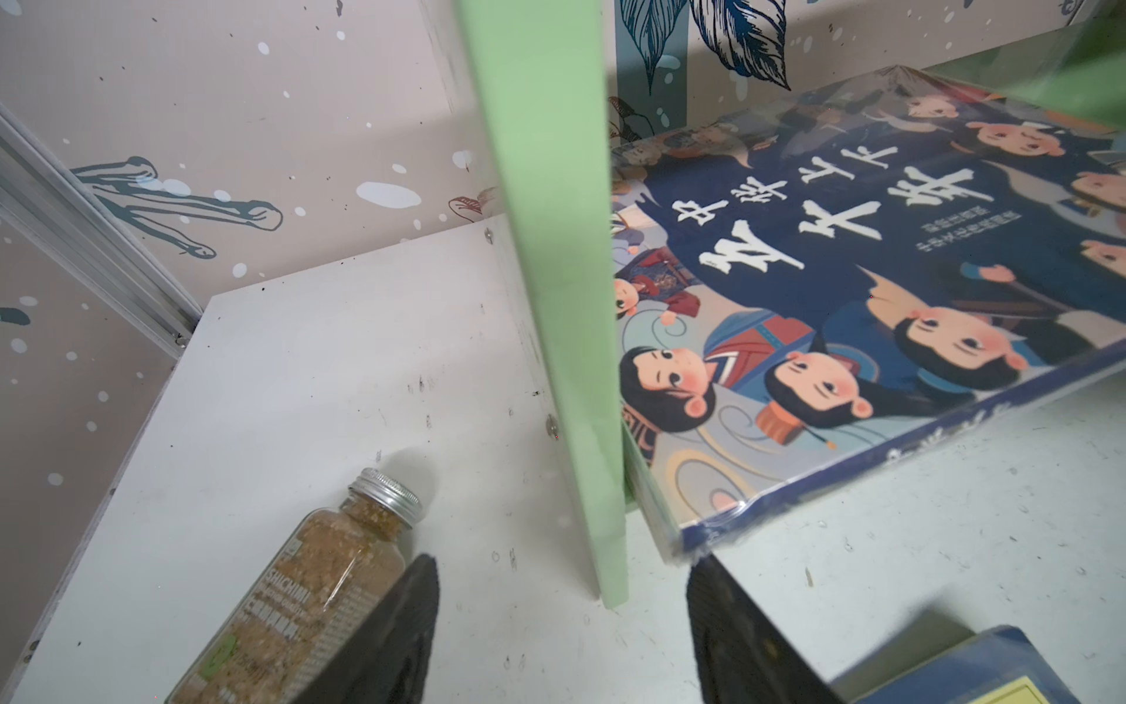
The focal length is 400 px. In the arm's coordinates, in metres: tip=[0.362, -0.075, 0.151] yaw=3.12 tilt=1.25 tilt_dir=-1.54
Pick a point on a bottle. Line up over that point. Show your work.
Bottle: pixel (311, 585)
Spot straight below the gripper: (596, 670)
Gap right in the image ≈ -0.129 m
Gap up in the image ≈ 0.026 m
Image right, in the arm's axes = (cos(yaw), sin(yaw)) = (cos(3.12), sin(3.12)) = (-1.000, 0.022)
Image up, in the arm's axes = (-sin(yaw), cos(yaw)) = (-0.022, -1.000)
Move = gap right * image right + gap up * image up = -0.129 * (-1.000, 0.022) + 0.026 * (-0.022, -1.000) = (0.128, -0.029) m
Goal = tip + move = (0.362, -0.075) + (0.128, -0.029) = (0.490, -0.104) m
Distance to move = sqrt(0.128^2 + (-0.029)^2) = 0.131 m
Lined up before the move (within 0.02 m)? 0.131 >= 0.02, so no
